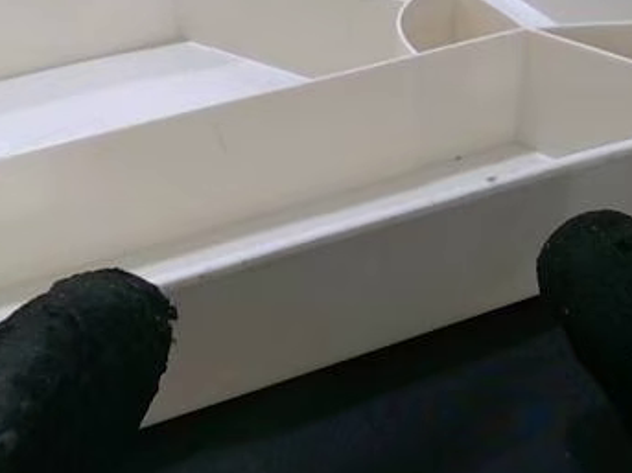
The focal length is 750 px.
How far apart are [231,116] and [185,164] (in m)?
0.014

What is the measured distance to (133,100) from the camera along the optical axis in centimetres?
21.7

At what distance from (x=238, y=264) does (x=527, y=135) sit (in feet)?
0.314

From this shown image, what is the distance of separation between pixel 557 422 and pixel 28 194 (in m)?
0.108

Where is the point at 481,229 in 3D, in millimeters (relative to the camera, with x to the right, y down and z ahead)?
(28, -1, 125)

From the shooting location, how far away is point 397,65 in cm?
16.2

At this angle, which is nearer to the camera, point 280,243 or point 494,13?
point 280,243

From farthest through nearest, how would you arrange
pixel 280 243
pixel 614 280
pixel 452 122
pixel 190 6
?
pixel 190 6 > pixel 452 122 > pixel 280 243 > pixel 614 280

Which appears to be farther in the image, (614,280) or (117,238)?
(117,238)

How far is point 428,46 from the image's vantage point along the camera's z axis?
0.205 metres

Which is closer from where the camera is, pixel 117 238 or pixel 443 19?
pixel 117 238

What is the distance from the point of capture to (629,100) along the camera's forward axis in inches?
6.14

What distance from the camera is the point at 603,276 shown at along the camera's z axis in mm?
85

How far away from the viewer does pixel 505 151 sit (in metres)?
0.182

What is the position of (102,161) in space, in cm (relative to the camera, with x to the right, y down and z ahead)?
(-4.2, -1.5, 15.0)

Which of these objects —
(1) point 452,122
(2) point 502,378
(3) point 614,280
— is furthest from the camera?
(1) point 452,122

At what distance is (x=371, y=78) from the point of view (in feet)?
0.529

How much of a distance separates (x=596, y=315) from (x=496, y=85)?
99 mm

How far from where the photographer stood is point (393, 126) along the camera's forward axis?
17.1 centimetres

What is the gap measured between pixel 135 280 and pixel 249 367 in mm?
40

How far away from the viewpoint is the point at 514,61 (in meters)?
0.171

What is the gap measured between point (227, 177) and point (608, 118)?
8.3 centimetres

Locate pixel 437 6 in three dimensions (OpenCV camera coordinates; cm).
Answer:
(3.3, -6.3, 20.3)
